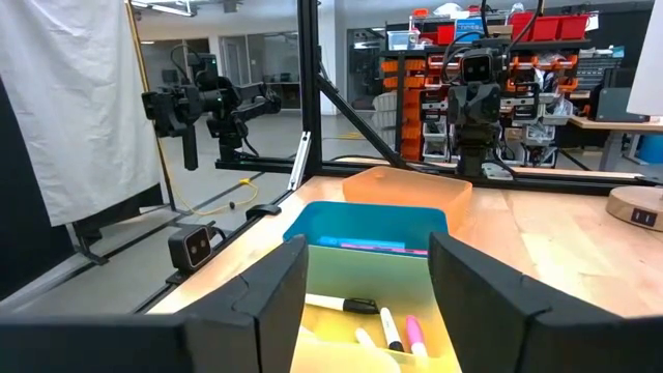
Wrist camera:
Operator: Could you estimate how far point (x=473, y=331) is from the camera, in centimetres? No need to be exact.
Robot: 8 cm.
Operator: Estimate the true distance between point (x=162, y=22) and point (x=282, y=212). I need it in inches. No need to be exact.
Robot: 203 in.
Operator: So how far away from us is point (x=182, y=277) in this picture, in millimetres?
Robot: 418 mm.
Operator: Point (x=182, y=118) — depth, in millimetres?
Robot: 671 mm.
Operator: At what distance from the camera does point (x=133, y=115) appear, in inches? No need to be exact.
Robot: 94 in.
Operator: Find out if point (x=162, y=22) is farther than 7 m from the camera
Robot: No.
